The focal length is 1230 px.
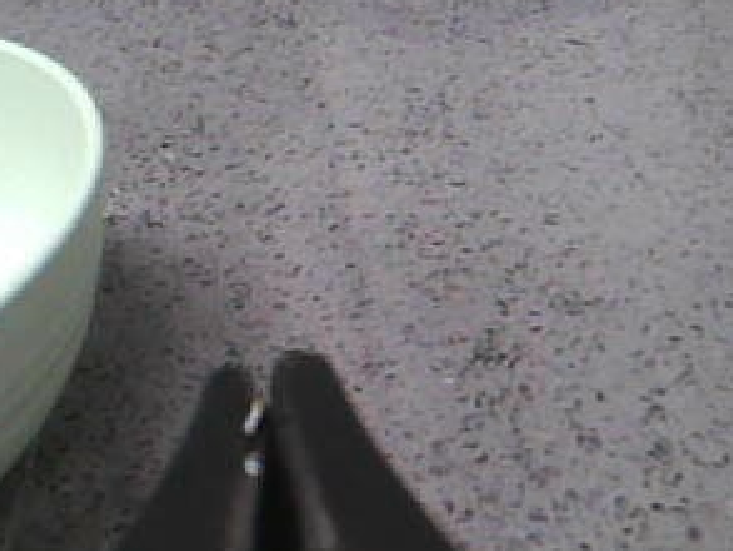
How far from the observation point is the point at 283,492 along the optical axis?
0.300 ft

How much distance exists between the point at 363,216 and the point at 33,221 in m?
0.074

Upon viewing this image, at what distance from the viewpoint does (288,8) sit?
1.221 feet

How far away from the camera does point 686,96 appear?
308mm

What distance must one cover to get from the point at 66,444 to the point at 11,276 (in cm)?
6.3

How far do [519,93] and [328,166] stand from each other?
0.056 metres

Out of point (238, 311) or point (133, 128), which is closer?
point (238, 311)

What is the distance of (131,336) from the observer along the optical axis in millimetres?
249

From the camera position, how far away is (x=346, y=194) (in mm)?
284

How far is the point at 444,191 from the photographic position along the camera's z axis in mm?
282

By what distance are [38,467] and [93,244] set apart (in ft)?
0.155

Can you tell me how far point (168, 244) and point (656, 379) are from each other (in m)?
0.109

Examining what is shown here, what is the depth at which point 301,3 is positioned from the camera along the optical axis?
37.5 cm

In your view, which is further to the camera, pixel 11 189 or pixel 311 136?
pixel 311 136

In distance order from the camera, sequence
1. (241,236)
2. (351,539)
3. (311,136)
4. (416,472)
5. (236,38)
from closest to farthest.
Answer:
1. (351,539)
2. (416,472)
3. (241,236)
4. (311,136)
5. (236,38)

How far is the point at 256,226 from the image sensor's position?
0.909ft

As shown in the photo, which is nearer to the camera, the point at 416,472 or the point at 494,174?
the point at 416,472

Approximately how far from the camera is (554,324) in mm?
242

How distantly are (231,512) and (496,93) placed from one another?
242 millimetres

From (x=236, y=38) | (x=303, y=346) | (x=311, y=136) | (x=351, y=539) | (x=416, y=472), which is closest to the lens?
(x=351, y=539)

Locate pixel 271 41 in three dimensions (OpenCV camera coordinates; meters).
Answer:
(-0.028, -0.068, 0.355)

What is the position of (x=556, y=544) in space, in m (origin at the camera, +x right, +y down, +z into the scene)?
(0.029, 0.041, 0.200)

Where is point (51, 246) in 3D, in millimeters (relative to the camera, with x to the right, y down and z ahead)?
(-46, -4, 177)
